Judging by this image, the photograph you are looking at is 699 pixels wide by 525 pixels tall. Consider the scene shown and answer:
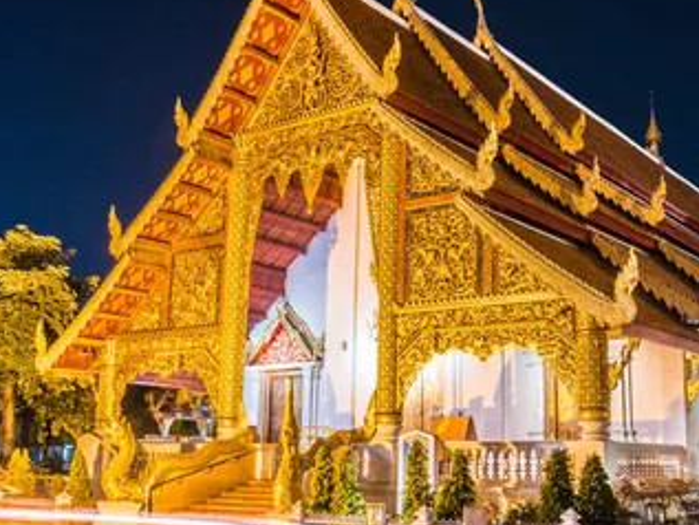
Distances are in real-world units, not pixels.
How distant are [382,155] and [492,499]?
559 centimetres

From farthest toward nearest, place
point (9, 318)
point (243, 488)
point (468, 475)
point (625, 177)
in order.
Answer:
1. point (9, 318)
2. point (625, 177)
3. point (243, 488)
4. point (468, 475)

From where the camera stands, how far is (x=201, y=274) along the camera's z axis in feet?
62.1

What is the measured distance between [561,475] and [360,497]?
331cm

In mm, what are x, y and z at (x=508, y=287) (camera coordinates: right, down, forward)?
(2145, 343, 14090)

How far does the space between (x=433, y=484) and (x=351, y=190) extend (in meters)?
8.27

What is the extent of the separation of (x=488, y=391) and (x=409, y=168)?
205 inches

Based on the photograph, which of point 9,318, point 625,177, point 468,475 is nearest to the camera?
point 468,475

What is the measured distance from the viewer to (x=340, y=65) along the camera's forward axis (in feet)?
56.7

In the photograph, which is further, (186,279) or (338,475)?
(186,279)

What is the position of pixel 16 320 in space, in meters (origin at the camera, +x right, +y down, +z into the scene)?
(-8.39, 1.46, 27.58)

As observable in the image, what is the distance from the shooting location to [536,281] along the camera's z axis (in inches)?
541

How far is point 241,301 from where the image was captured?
58.9 feet

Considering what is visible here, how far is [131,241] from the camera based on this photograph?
19293 mm

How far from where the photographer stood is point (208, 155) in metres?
18.7

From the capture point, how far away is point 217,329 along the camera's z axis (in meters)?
18.2

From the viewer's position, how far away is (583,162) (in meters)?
20.6

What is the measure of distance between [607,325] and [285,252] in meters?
9.79

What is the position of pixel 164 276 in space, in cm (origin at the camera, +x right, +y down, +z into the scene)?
(-338, 25, 1974)

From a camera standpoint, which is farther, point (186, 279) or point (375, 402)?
point (186, 279)

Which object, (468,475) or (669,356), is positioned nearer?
(468,475)

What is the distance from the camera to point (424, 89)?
17257mm

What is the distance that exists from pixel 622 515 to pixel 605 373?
1.71 metres
